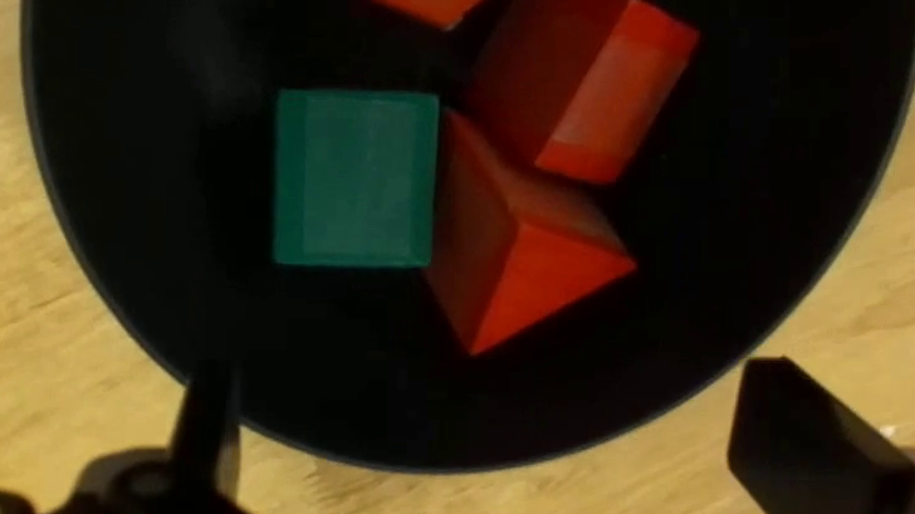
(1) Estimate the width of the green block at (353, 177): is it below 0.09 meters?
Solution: yes
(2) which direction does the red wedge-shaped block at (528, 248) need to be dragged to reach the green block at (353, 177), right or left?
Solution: left
